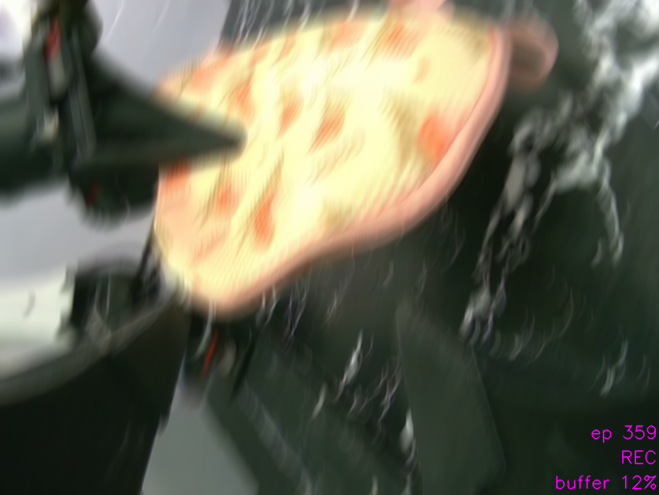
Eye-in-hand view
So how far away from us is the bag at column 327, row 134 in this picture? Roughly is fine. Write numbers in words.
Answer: eighteen centimetres
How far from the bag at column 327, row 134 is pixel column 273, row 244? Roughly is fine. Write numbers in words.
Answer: five centimetres
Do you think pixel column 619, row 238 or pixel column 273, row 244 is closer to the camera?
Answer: pixel column 273, row 244
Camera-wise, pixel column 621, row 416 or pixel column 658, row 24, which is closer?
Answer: pixel column 621, row 416
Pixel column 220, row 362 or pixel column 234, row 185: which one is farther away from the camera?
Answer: pixel column 220, row 362
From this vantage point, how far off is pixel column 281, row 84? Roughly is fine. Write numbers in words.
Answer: twenty-four centimetres
